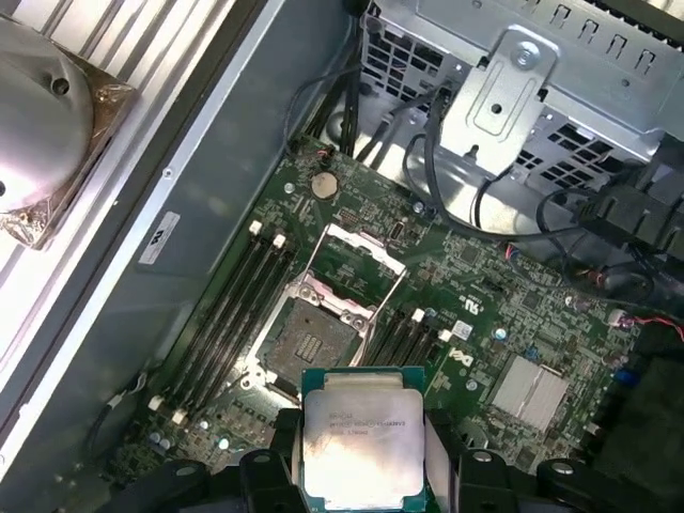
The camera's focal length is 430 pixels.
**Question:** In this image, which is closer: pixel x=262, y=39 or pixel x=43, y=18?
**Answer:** Pixel x=262, y=39

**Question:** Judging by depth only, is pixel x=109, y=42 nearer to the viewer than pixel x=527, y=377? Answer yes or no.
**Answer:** No

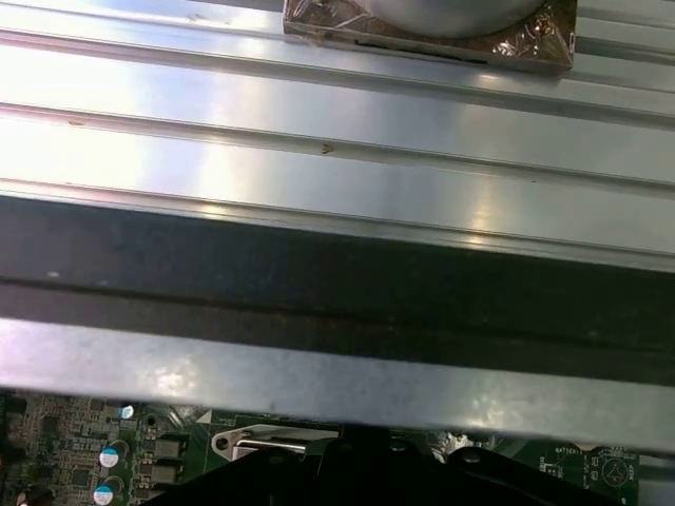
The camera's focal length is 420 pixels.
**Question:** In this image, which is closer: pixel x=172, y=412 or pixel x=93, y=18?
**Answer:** Pixel x=172, y=412

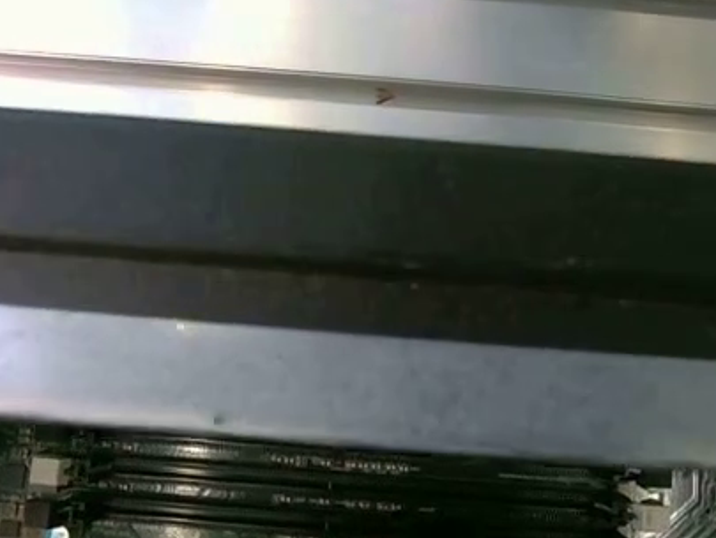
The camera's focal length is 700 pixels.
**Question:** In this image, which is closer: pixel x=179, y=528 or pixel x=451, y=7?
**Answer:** Pixel x=179, y=528

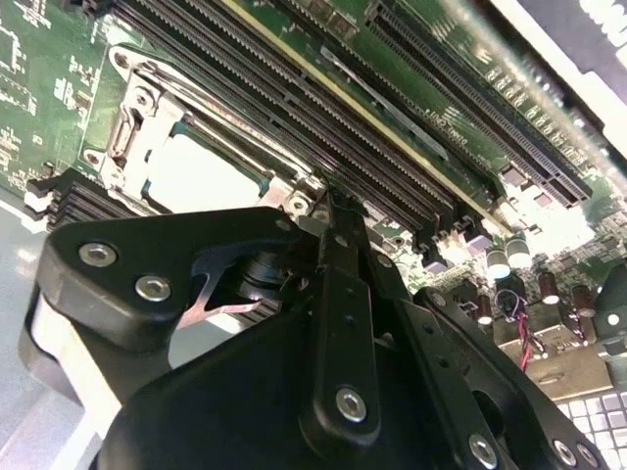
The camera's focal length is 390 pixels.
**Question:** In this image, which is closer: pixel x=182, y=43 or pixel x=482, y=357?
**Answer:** Pixel x=482, y=357

